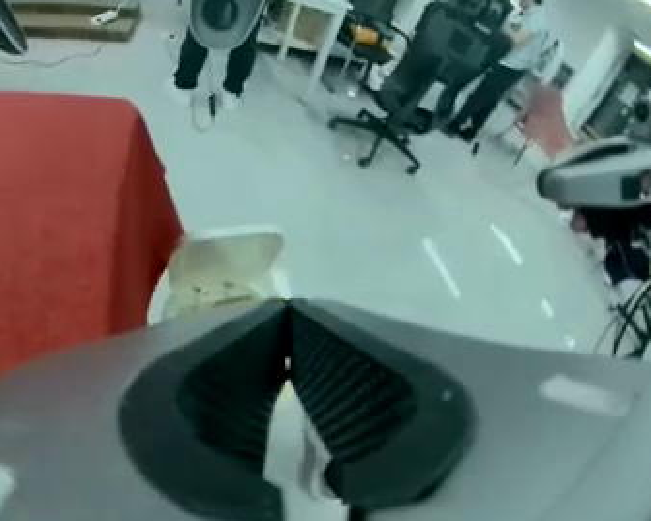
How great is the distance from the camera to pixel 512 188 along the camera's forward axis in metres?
2.52

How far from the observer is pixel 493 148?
2.90m

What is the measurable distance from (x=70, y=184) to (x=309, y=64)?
9.098ft

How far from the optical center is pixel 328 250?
4.279 feet

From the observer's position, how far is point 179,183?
1.14 metres

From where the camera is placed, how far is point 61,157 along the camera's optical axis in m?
0.17

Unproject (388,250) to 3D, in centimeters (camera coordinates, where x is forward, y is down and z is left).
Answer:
(145.8, -4.0, -30.5)

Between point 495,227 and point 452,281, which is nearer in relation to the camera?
point 452,281

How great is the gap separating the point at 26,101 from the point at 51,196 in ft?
0.45

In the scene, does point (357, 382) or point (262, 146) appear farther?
point (262, 146)

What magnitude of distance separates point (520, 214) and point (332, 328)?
108.17 inches

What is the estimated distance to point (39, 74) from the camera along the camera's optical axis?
0.99 m

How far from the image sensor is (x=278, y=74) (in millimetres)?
1970

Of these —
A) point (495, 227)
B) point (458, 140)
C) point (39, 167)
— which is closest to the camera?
point (39, 167)

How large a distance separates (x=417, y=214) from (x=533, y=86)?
2663mm

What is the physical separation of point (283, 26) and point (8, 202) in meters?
2.65

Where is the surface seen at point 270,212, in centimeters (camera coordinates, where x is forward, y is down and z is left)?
(127.2, -20.8, 24.2)

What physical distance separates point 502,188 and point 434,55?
1669 millimetres

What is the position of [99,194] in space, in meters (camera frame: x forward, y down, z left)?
(0.173, -0.037, 0.164)

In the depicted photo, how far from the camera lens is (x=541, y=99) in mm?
2605

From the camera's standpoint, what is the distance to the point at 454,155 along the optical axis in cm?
236.7

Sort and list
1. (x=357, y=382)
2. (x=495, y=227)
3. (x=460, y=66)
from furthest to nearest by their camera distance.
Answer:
1. (x=495, y=227)
2. (x=460, y=66)
3. (x=357, y=382)

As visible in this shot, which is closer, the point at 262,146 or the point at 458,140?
the point at 262,146
